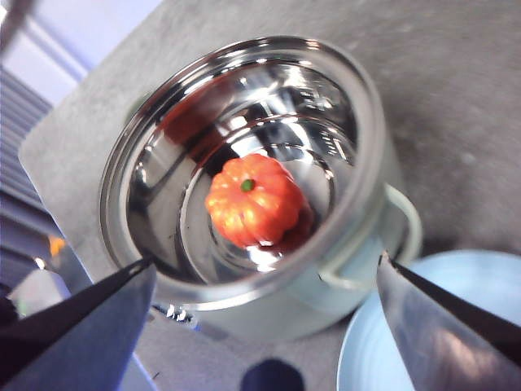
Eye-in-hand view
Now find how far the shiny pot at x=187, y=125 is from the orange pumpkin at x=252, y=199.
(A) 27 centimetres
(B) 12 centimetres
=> B
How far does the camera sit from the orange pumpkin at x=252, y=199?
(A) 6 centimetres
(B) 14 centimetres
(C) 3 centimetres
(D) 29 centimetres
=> D
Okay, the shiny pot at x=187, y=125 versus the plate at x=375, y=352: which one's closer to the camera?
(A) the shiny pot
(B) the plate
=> B
